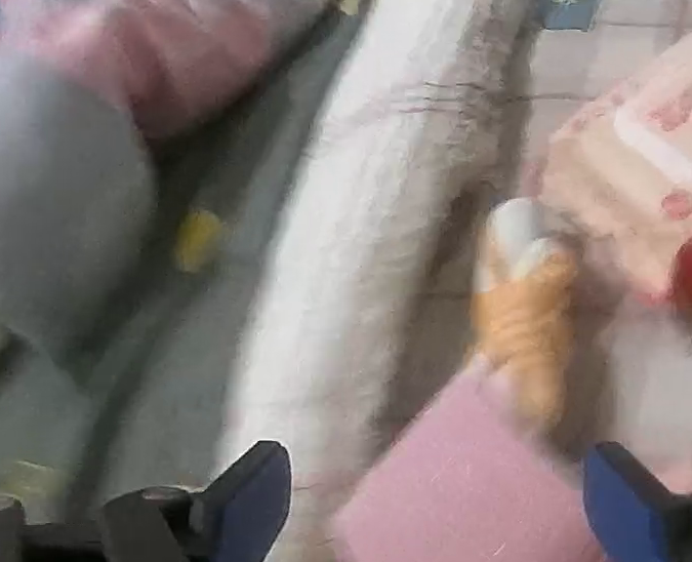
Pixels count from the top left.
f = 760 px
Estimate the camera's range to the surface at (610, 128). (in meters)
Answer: 0.367 meters.
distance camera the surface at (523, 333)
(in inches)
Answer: 13.5 inches.
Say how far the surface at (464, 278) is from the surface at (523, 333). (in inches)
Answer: 2.2 inches.
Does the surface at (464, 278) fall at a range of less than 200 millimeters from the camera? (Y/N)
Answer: N.
